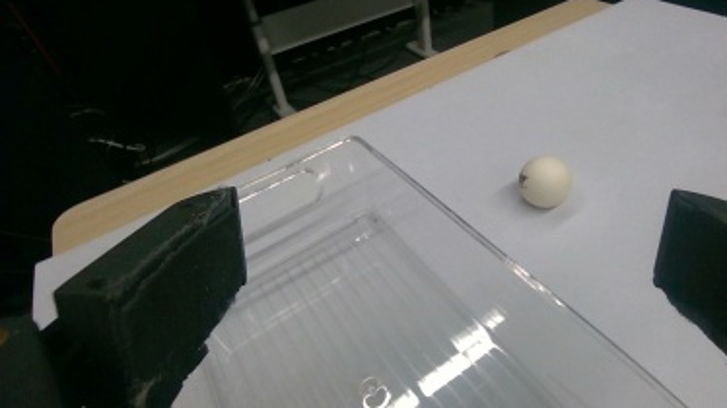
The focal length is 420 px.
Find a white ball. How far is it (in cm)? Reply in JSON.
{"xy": [545, 179], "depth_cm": 31.8}
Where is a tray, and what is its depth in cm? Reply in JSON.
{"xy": [387, 315], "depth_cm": 28.4}
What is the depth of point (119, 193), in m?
0.455
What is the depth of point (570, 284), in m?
0.289
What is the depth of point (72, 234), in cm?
41.2
